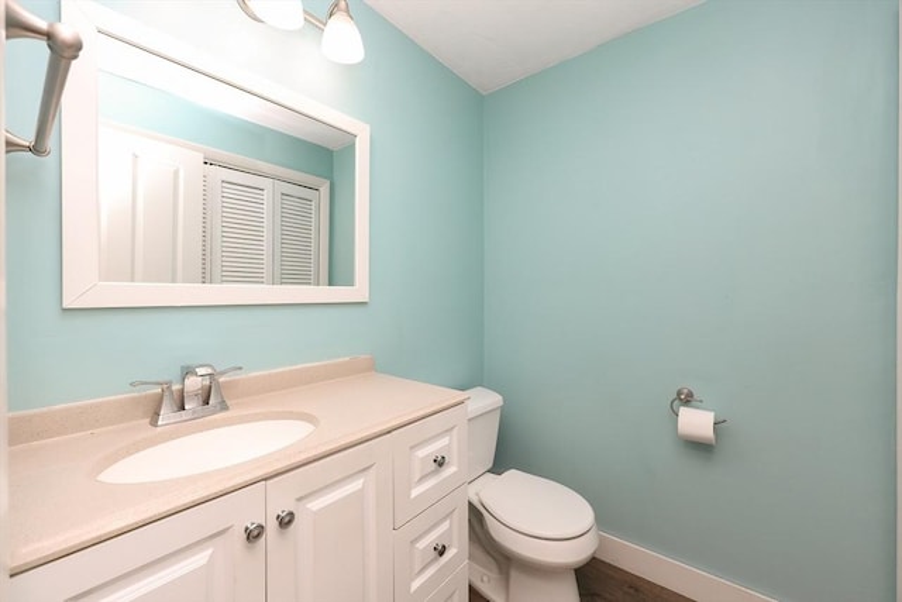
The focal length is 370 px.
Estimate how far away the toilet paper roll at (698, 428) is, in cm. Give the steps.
Edge pixels: (695, 408), (696, 442)
True size ~ 12.6 cm
Size in pixels = sqrt((696 - 695)**2 + (442 - 408)**2) = 34 px
Depth = focal length * true size / size in pixels = 370 * 12.6 / 34 = 137.1 cm
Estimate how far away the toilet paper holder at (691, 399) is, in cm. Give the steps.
Edge pixels: (677, 388), (721, 424)
True size ~ 22.0 cm
Size in pixels = sqrt((721 - 677)**2 + (424 - 388)**2) = 57 px
Depth = focal length * true size / size in pixels = 370 * 22.0 / 57 = 142.8 cm
